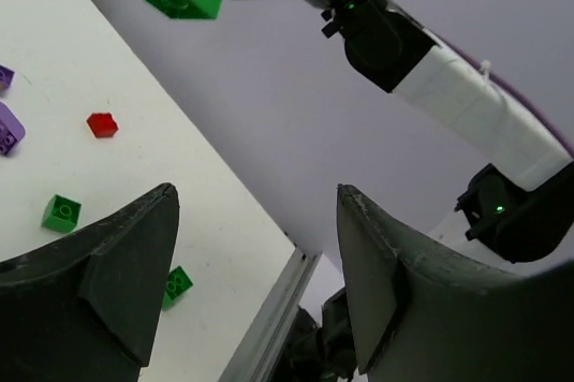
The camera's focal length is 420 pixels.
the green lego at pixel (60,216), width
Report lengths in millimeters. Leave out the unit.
36
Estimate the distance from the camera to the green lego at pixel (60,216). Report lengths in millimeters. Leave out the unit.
468
